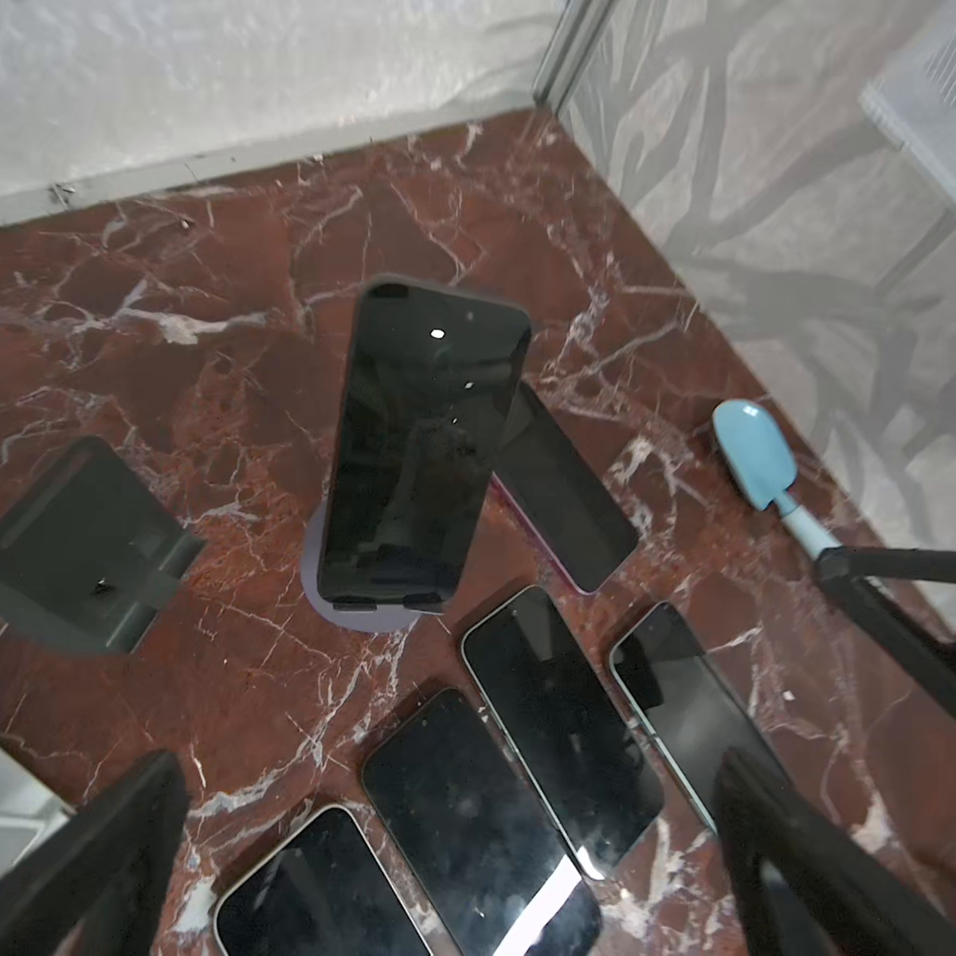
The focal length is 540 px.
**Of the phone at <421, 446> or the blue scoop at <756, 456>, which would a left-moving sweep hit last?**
the phone

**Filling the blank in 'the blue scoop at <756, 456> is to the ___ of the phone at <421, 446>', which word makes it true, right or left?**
right

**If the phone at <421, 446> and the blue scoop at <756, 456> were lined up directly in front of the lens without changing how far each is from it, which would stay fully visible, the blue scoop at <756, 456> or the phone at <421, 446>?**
the phone

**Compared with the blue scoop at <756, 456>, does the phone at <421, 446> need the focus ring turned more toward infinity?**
no

